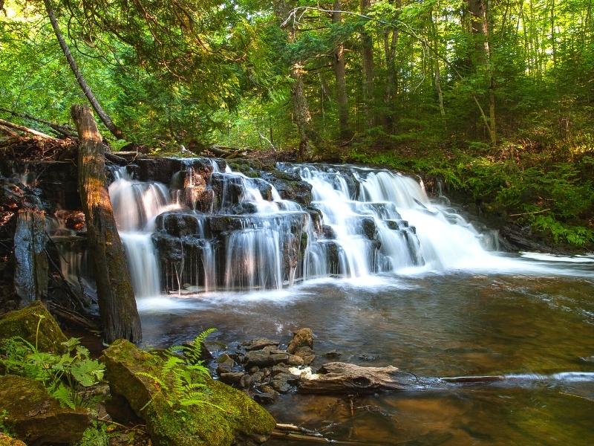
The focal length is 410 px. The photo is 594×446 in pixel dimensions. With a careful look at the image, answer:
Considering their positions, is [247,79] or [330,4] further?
[330,4]

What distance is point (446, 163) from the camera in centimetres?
1477

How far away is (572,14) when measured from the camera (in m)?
18.6

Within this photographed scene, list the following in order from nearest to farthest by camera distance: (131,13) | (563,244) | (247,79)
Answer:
(131,13), (247,79), (563,244)

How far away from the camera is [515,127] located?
15398 millimetres

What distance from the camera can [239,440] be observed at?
112 inches

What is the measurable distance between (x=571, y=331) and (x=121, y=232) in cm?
795

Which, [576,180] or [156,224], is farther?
[576,180]

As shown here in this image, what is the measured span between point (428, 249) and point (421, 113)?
8.52 metres

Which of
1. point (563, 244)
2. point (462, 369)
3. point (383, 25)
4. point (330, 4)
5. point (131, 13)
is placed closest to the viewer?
point (462, 369)

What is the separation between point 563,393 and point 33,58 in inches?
511

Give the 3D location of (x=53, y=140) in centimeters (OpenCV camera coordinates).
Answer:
(-470, -158, 782)

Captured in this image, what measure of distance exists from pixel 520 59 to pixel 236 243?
1296 centimetres

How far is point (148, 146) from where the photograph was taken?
12547mm

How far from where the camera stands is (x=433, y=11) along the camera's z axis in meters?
17.6

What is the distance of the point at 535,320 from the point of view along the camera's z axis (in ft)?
19.7

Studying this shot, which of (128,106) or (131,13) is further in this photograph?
(128,106)

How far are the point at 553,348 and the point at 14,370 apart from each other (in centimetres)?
551

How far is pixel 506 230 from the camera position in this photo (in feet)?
41.1

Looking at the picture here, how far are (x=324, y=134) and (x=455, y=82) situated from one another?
5918 mm

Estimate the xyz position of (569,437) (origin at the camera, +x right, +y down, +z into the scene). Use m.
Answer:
(2.07, 1.63, 3.09)

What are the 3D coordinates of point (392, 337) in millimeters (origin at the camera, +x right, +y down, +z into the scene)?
(1282, 1541, 5453)

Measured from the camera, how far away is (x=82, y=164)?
19.7ft
